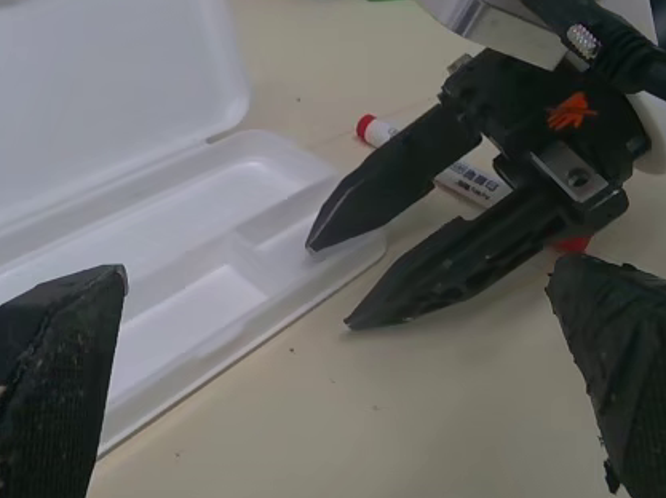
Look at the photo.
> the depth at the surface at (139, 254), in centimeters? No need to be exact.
That's 25 cm.
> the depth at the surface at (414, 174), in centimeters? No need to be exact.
That's 24 cm.
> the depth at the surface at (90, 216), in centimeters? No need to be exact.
That's 26 cm.
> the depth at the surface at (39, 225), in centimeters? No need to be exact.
That's 25 cm.
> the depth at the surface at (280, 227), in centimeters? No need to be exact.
That's 27 cm.
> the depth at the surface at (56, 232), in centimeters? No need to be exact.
That's 25 cm.
